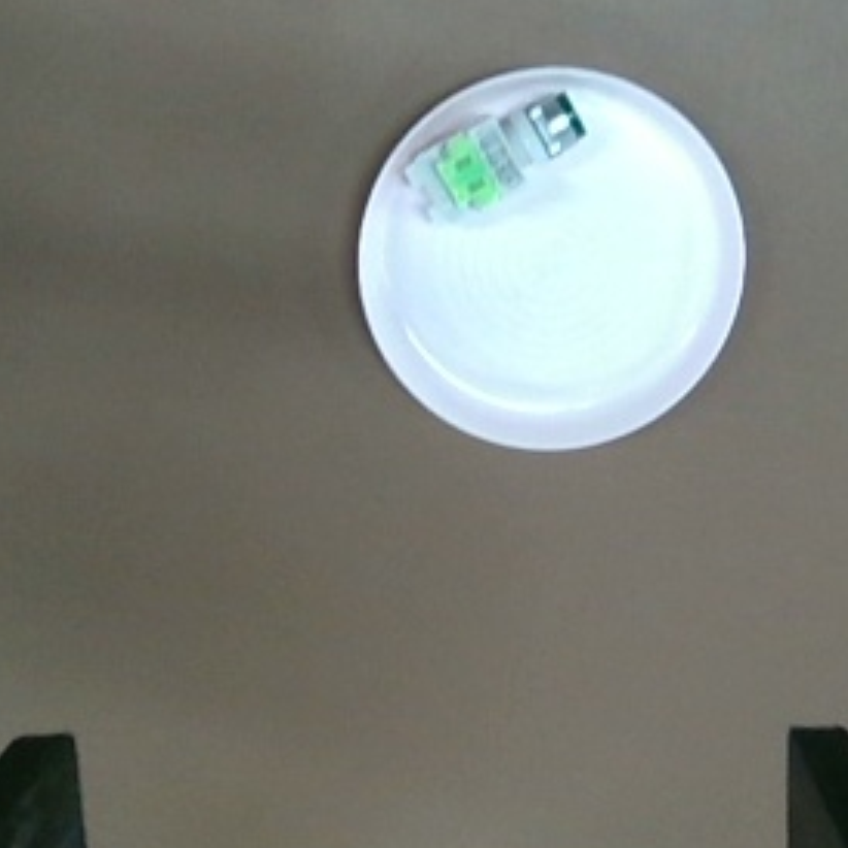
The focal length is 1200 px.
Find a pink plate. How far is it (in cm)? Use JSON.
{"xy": [552, 258], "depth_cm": 58.7}
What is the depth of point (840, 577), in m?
0.636
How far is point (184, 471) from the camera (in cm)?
60.6
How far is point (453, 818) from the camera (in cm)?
65.9
